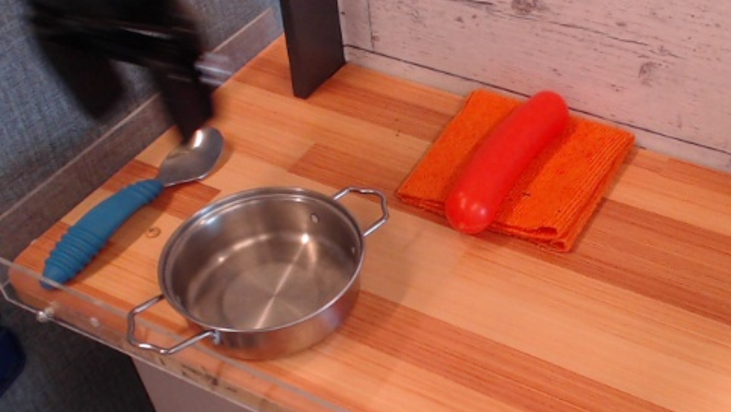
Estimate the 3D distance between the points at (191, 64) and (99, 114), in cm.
8.4
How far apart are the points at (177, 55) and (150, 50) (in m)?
0.019
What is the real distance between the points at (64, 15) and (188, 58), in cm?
7.3
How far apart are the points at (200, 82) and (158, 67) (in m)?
0.018
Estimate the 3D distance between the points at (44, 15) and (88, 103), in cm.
4.3
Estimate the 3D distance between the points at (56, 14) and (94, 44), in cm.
2.1
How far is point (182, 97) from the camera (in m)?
0.388
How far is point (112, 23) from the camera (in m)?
0.378
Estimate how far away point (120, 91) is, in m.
0.446
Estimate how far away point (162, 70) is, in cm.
37.9
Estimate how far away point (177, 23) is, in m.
0.371
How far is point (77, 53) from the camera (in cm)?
41.7
